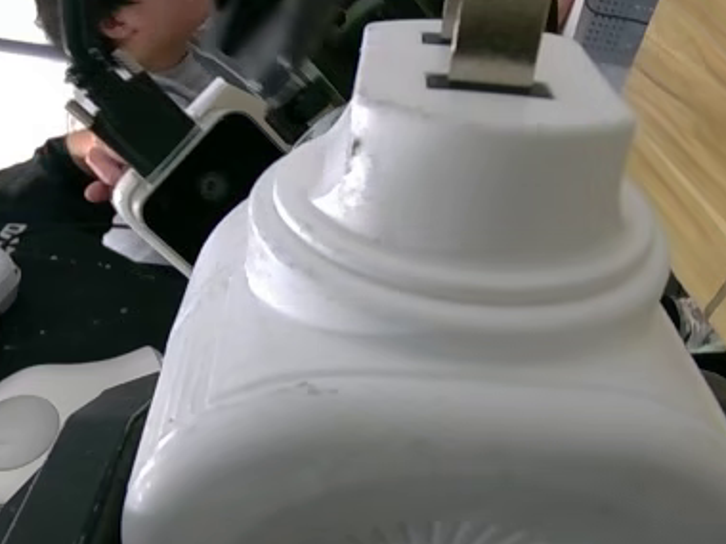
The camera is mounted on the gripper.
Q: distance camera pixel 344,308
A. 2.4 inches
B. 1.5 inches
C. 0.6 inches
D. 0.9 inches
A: A
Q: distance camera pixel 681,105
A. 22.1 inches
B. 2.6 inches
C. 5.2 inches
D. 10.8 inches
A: A
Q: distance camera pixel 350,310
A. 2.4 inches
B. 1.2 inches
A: A
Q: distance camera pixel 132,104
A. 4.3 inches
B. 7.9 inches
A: B
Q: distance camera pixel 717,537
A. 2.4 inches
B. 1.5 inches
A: A
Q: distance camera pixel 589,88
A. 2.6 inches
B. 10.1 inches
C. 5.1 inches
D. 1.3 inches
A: A
